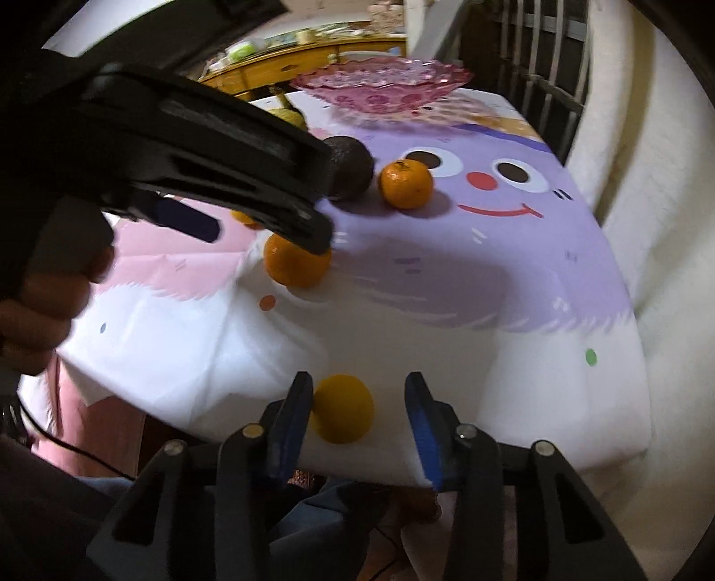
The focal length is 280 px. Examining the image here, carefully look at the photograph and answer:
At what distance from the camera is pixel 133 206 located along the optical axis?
0.11 meters

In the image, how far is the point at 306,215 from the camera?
0.335 feet

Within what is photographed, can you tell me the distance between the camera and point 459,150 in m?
0.27

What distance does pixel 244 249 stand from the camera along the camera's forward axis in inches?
8.55

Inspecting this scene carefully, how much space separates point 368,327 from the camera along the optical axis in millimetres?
169

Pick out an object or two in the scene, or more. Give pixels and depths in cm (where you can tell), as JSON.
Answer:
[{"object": "white curtain", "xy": [647, 201]}, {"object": "small yellow-orange fruit", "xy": [344, 409], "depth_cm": 12.7}, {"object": "pink glass bowl", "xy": [380, 84]}, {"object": "wooden desk", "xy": [312, 49]}]

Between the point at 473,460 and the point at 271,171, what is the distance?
101mm

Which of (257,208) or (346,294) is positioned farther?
(346,294)

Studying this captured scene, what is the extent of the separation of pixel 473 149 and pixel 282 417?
1.088 ft

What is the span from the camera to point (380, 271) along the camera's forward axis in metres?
0.19

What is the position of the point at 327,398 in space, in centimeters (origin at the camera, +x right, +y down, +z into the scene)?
(-1.6, 4.5, 13.1)

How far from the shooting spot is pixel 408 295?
17.7 centimetres

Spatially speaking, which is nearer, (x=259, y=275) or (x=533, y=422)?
(x=533, y=422)

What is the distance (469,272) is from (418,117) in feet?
0.94

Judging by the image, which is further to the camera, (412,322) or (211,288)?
(211,288)

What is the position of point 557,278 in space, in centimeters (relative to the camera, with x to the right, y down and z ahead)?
(15.3, -2.2, 17.0)

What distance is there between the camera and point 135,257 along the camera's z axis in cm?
24.4

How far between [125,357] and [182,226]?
0.14 m
